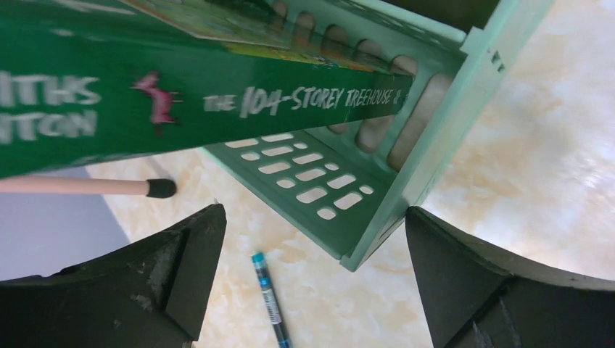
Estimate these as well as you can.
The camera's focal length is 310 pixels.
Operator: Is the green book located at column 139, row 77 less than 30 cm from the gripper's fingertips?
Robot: Yes.
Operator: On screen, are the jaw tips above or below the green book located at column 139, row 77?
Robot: Below.
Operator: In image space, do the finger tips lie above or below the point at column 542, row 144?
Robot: Below.
